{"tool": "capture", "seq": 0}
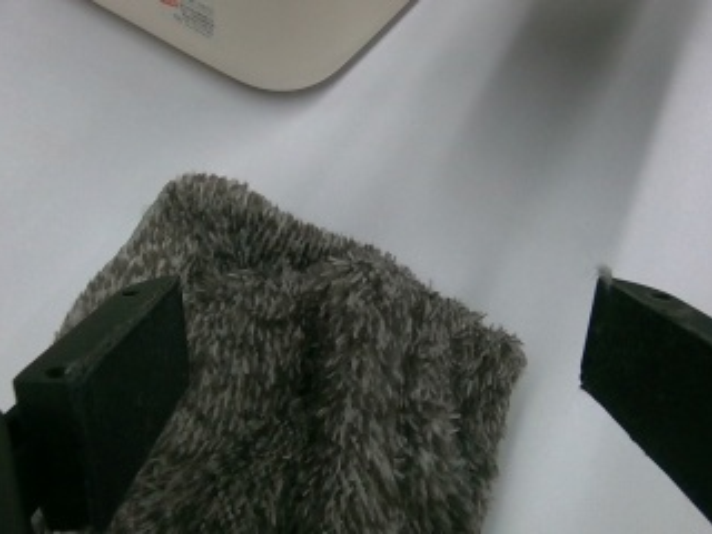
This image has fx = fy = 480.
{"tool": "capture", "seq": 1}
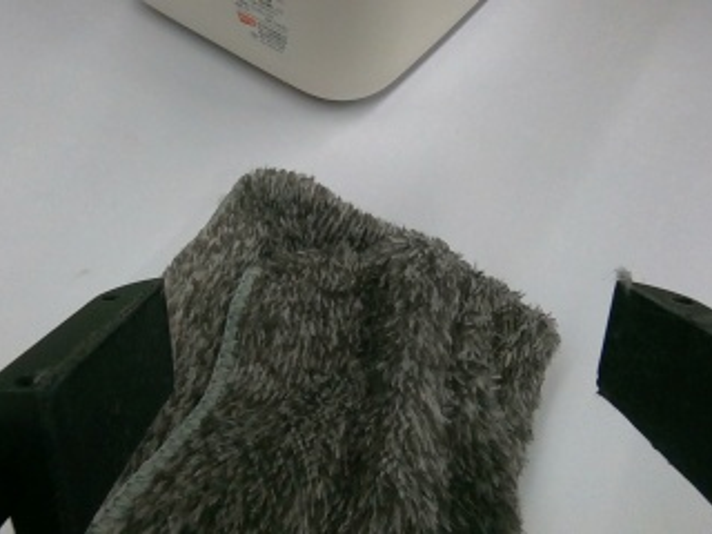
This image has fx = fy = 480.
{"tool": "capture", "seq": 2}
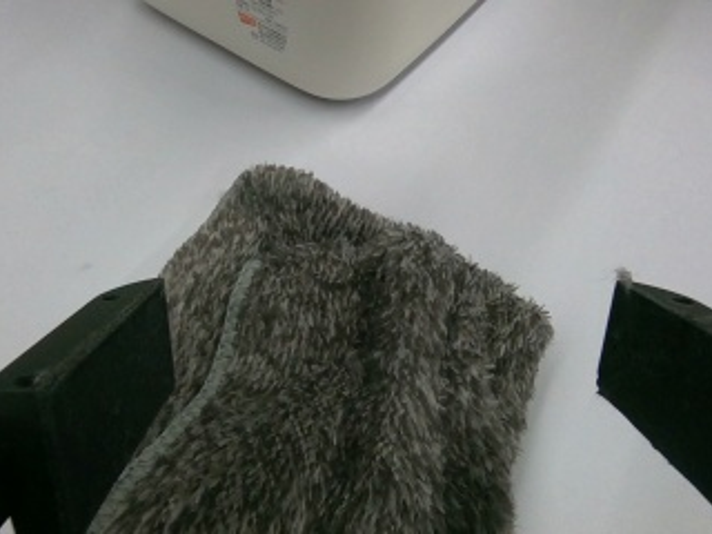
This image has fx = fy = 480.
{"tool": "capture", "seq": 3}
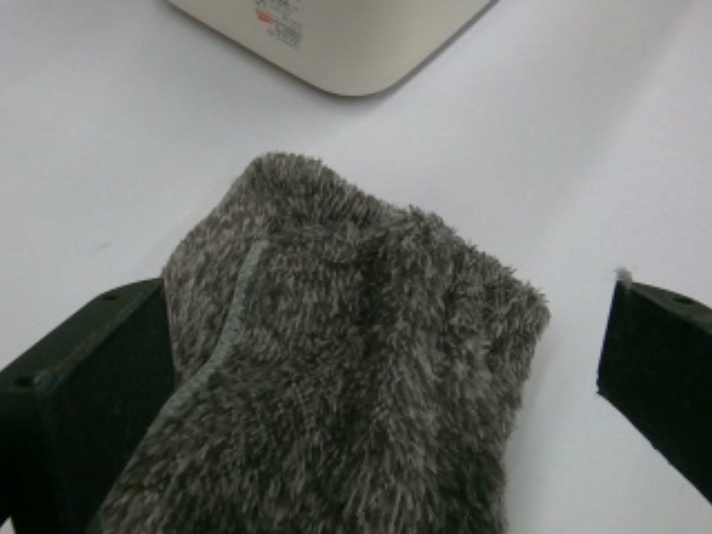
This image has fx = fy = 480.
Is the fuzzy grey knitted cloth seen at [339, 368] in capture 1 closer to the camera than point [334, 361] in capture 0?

no

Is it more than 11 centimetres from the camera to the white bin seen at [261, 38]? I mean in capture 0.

yes

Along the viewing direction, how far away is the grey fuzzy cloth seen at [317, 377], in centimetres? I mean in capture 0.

12.5

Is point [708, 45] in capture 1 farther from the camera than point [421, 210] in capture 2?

yes

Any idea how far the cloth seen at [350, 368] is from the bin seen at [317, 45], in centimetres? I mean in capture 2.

13.4

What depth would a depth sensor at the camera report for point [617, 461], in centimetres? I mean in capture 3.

16.3

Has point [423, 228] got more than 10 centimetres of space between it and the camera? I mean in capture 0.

yes

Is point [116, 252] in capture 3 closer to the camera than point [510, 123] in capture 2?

yes

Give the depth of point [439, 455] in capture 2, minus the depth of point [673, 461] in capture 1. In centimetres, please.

4.1

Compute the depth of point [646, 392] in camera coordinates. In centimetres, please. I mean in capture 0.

8.1

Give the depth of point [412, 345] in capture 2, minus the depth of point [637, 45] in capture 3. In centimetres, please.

-14.0

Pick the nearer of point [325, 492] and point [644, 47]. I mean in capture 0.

point [325, 492]

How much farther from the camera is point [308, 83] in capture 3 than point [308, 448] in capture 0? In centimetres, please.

12.9

